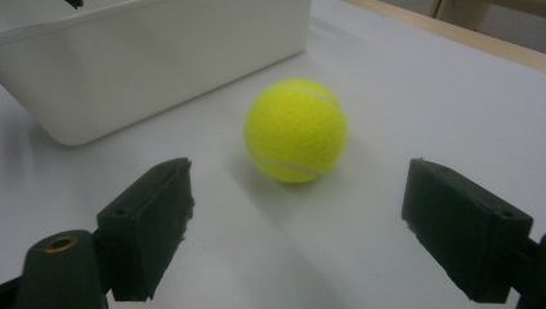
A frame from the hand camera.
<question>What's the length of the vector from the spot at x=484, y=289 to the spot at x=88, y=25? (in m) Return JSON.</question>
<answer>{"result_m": 0.235}</answer>
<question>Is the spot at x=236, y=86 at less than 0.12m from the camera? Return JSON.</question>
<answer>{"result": false}</answer>
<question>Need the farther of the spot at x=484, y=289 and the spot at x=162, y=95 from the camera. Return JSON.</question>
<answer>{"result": "spot at x=162, y=95"}</answer>
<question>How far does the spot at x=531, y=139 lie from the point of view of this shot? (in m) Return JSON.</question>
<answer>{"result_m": 0.220}</answer>
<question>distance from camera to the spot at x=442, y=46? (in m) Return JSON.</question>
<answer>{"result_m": 0.328}</answer>
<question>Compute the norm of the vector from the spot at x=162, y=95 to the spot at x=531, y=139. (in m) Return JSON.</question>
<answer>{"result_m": 0.303}</answer>
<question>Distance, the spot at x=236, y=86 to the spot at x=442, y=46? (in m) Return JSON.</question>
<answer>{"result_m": 0.249}</answer>
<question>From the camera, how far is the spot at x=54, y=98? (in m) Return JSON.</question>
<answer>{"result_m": 0.193}</answer>
